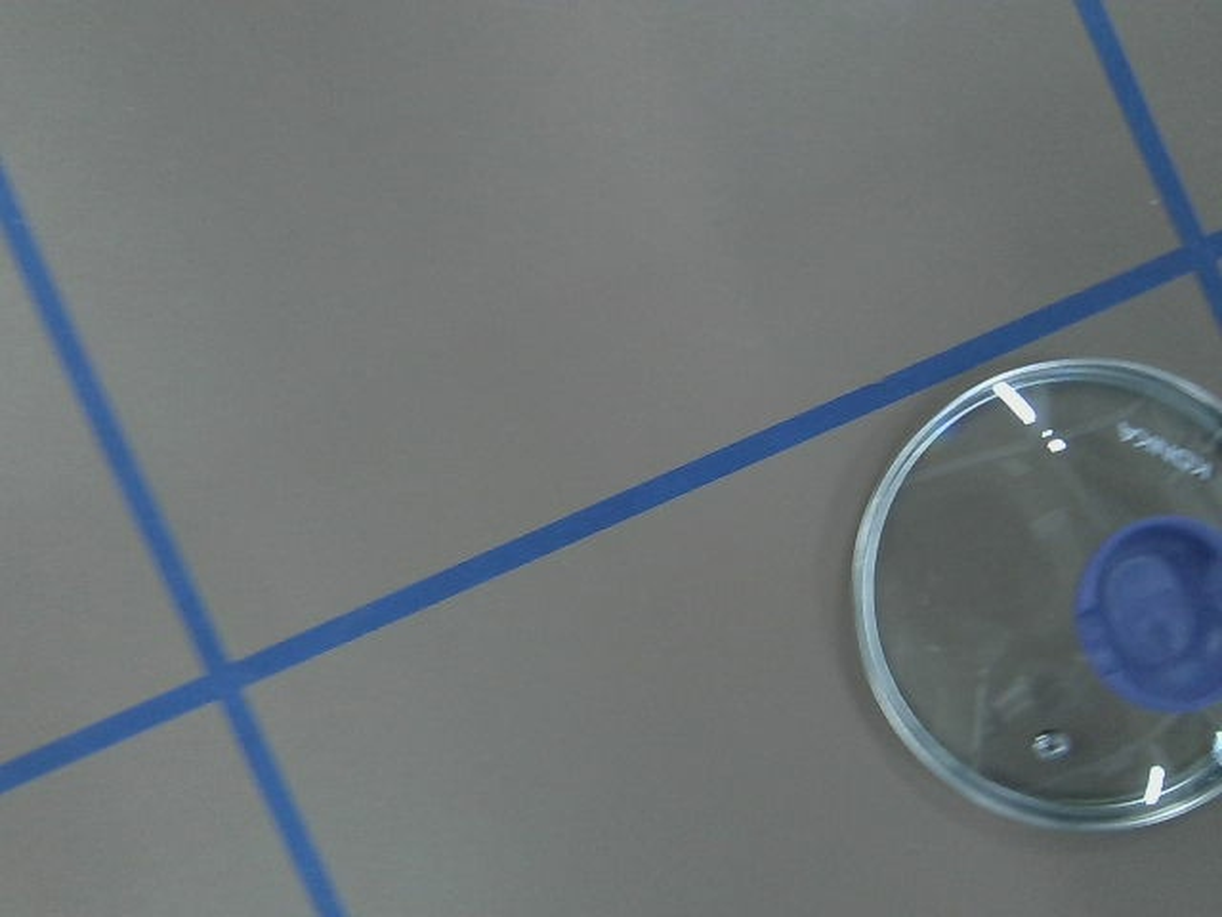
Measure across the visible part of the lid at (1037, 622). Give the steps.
Real span: about 17.8 cm
Edges: (1037, 365), (1037, 822)
Apparent span = 822 - 365 = 457 px
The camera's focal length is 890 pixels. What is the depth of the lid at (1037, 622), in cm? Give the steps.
Distance = focal length * real span / apparent span = 890 * 17.8 / 457 = 34.7 cm
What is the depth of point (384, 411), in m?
0.350
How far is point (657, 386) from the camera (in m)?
0.349
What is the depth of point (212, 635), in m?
0.352
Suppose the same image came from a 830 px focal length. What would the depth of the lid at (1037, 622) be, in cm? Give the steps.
Distance = focal length * real span / apparent span = 830 * 17.8 / 457 = 32.3 cm
